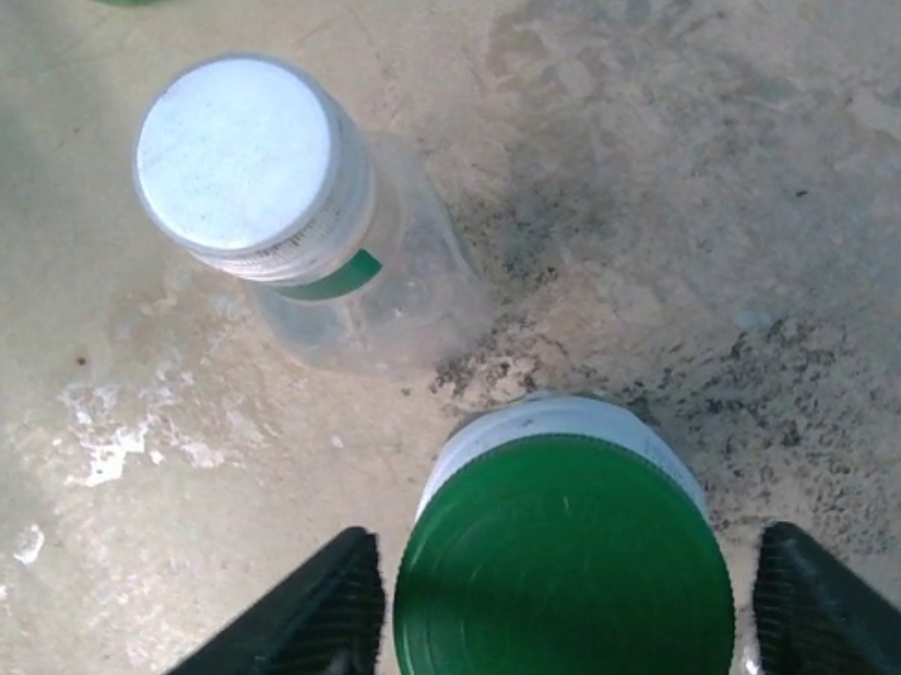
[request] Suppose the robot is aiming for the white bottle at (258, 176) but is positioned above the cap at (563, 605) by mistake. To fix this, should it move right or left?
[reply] left
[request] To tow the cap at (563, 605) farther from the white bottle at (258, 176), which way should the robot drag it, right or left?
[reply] right
